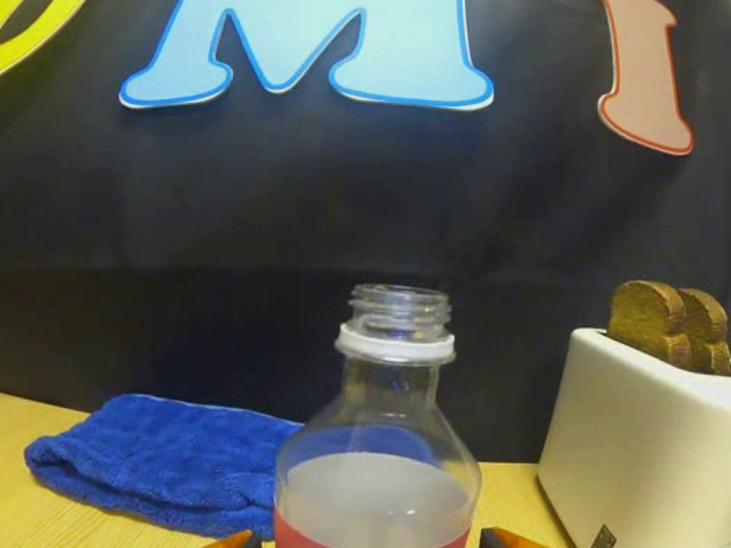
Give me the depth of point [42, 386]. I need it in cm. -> roughly 40.2 centimeters
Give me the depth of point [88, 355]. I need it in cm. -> roughly 39.6 centimeters
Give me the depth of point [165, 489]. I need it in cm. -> roughly 24.2 centimeters
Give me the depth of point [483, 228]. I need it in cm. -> roughly 39.5 centimeters
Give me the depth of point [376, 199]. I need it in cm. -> roughly 39.0 centimeters
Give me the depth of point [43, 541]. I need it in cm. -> roughly 17.9 centimeters
